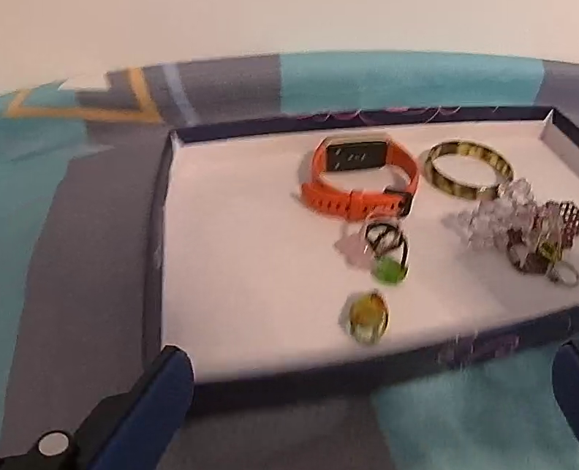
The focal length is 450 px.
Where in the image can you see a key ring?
[521, 226]

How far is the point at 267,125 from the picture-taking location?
11.52 inches

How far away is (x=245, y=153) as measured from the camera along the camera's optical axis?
297 millimetres

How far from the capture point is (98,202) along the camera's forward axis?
275 mm

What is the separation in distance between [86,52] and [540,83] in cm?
41.8

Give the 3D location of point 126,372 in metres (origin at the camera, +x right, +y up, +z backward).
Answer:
(-0.075, -0.061, -0.186)

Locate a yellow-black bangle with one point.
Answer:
(470,169)

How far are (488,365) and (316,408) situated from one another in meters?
0.08

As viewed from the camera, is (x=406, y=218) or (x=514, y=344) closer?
(x=514, y=344)

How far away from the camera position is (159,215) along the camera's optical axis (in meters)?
0.23

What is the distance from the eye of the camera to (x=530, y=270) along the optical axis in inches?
8.59

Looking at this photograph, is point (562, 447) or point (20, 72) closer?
point (562, 447)

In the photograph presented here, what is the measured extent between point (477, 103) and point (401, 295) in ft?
0.83

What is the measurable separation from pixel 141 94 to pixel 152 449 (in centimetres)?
30.8

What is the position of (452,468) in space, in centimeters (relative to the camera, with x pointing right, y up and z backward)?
(5.9, -9.1, -14.8)

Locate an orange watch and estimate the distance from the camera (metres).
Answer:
[360,178], 0.284 metres

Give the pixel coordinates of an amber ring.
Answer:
(368, 317)

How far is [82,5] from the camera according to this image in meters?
0.30

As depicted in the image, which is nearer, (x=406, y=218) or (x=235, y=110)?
(x=406, y=218)

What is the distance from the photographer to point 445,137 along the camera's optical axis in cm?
30.8

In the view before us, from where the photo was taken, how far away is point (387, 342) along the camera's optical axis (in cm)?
19.3
